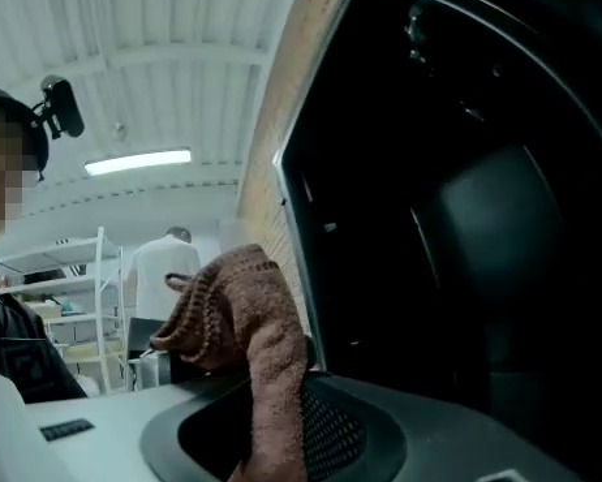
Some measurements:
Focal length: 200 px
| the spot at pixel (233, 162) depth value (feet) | 8 |
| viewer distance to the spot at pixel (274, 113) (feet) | 4 |
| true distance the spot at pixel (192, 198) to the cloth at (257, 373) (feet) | 10 |
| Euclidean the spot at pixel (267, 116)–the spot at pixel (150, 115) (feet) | 4 |
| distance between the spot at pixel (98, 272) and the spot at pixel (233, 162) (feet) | 7 |
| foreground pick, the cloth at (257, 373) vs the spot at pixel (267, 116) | cloth at (257, 373) |
